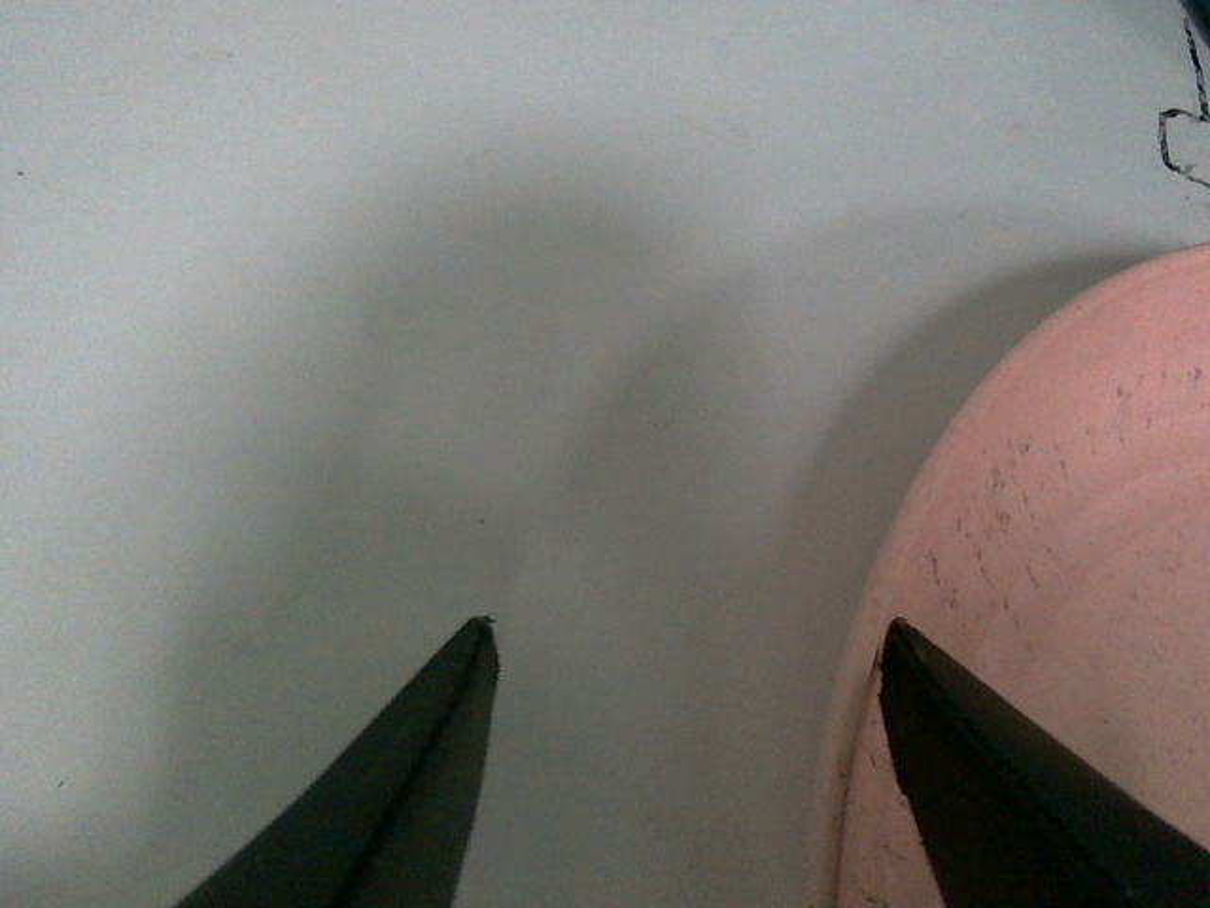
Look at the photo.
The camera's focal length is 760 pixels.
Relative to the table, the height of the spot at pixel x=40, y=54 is 0 centimetres.
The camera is 12 centimetres above the table.
